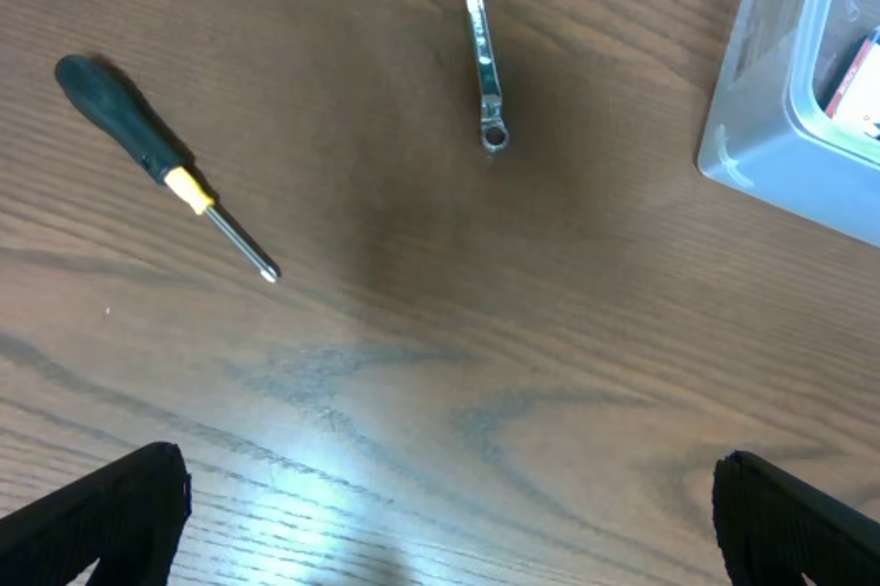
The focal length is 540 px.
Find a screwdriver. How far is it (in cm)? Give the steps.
Position in the image: (106, 99)
Endpoints: (64, 57), (278, 271)
Size in the image = √((278 − 64)² + (271 − 57)²) = 303 px
Actual size ≈ 14.7 cm
Depth = focal length × actual size / size in the image = 540 × 14.7 / 303 = 26.2 cm
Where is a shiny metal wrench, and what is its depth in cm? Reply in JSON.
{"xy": [491, 126], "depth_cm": 29.5}
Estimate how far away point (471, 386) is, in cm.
28.7
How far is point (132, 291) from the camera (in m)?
0.27
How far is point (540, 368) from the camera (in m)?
0.29
